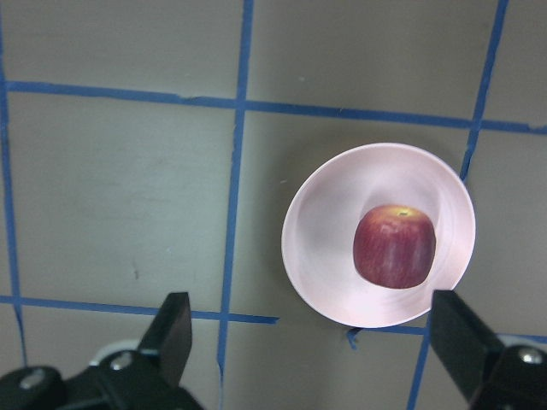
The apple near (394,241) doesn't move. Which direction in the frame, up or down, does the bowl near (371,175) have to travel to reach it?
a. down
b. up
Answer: a. down
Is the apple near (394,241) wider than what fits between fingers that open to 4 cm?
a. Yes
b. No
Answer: a. Yes
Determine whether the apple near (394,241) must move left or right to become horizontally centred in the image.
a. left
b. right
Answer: a. left
